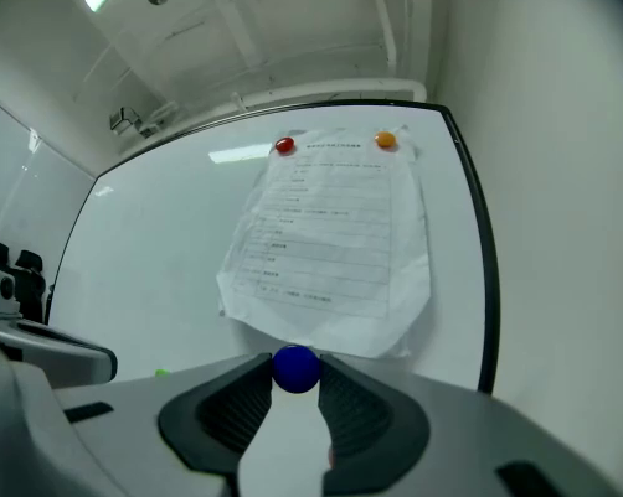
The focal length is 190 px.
<question>Give the 3D distance separating the surface at [406, 362] and the surface at [271, 104]. (Unit: millimeters) Return JSON.</question>
<answer>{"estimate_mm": 1632}</answer>
<question>How much farther from the camera is the surface at [200, 160] than the surface at [272, 268]? (Unit: millimeters) Return JSON.</question>
<answer>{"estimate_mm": 114}</answer>
<question>Which one is closer up, the surface at [271, 104] or the surface at [406, 362]? Return JSON.</question>
<answer>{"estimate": "surface at [406, 362]"}</answer>
<question>Along the viewing direction, how far away is the surface at [359, 303]? (Unit: millimeters) Return JSON.</question>
<answer>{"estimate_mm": 164}</answer>
<question>Depth check: is the surface at [191, 275] in front of the surface at [336, 347] from the camera's point of view? Return JSON.</question>
<answer>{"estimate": false}</answer>
<question>In three-dimensional space, how far apart are the surface at [191, 275] and the surface at [200, 160]? (Unit: millimeters) Return JSON.</question>
<answer>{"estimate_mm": 229}</answer>
<question>Determine the distance from the surface at [336, 347] to the surface at [359, 303]. (Unit: millimeters) Return JSON.</question>
<answer>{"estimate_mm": 45}</answer>
